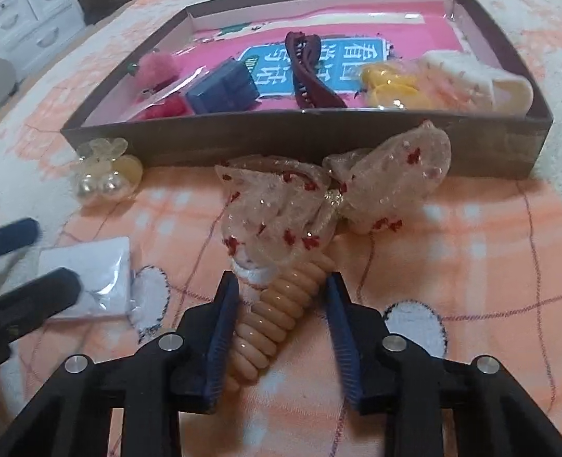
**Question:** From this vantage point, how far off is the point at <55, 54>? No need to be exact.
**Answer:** About 105 centimeters

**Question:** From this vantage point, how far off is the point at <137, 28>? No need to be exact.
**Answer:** About 42 centimeters

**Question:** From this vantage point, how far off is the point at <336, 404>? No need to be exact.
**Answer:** About 9 centimeters

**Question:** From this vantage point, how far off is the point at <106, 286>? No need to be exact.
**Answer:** About 13 centimeters

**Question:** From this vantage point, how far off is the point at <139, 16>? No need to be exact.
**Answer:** About 48 centimeters

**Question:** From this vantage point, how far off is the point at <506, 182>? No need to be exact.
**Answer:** About 13 centimeters

